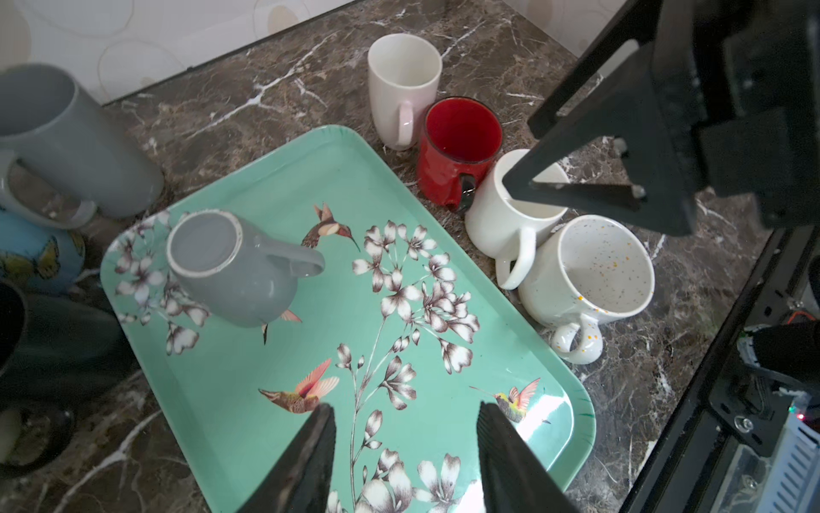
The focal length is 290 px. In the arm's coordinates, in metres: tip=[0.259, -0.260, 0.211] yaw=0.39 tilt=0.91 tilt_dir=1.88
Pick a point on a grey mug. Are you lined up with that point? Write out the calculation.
Grey mug: pixel (230, 266)
Going straight down, the gripper lands at: (386, 405)
Error right in the image ≈ -0.117 m
Error up in the image ≈ 0.087 m
Image right, in the arm's axes = (cos(yaw), sin(yaw)) = (cos(0.39), sin(0.39)) = (0.925, 0.380)
Image up, in the arm's axes = (-sin(yaw), cos(yaw)) = (-0.380, 0.925)
Move = error right × image right + error up × image up = -0.117 × (0.925, 0.380) + 0.087 × (-0.380, 0.925) = (-0.141, 0.036) m
New position = tip + move = (0.259, -0.260) + (-0.141, 0.036) = (0.118, -0.224) m
Length of the move = √((-0.141)² + 0.036²) = 0.146 m
Lined up (within 0.02 m)? 0.146 ≥ 0.02, so no
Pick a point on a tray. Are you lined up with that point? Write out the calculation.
Tray: pixel (212, 377)
Going straight down, the gripper lands at: (386, 405)
Error right in the image ≈ -0.162 m
Error up in the image ≈ 0.023 m
Image right, in the arm's axes = (cos(yaw), sin(yaw)) = (cos(0.39), sin(0.39)) = (0.925, 0.380)
Image up, in the arm's axes = (-sin(yaw), cos(yaw)) = (-0.380, 0.925)
Move = error right × image right + error up × image up = -0.162 × (0.925, 0.380) + 0.023 × (-0.380, 0.925) = (-0.159, -0.040) m
New position = tip + move = (0.259, -0.260) + (-0.159, -0.040) = (0.100, -0.300) m
Length of the move = √((-0.159)² + (-0.040)²) = 0.164 m
Lined up (within 0.02 m)? 0.164 ≥ 0.02, so no
